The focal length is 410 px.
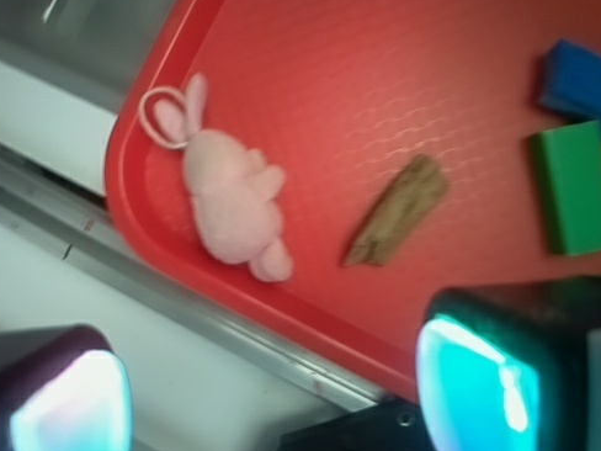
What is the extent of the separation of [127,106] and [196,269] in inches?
3.47

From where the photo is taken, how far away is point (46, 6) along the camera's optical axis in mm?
213

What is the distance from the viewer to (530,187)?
0.20 m

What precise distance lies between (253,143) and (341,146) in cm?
4.5

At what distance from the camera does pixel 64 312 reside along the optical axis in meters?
0.21

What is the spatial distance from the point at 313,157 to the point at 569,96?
0.12 meters

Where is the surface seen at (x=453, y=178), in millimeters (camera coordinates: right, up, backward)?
(77, 24, -205)

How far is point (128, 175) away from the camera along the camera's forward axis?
200 millimetres

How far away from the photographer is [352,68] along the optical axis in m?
0.20

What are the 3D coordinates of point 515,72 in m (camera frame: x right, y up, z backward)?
(0.110, 0.078, -0.203)

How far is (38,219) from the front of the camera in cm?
21.3

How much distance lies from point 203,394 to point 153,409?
0.097 ft

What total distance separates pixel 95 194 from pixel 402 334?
0.18 metres

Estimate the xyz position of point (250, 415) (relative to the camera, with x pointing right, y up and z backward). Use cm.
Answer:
(-2.6, -10.0, -21.4)

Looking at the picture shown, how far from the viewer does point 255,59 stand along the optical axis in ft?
0.67

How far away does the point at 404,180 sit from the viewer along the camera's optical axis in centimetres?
19.5

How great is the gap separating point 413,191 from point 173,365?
0.15 meters

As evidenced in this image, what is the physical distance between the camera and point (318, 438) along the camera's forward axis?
195 millimetres
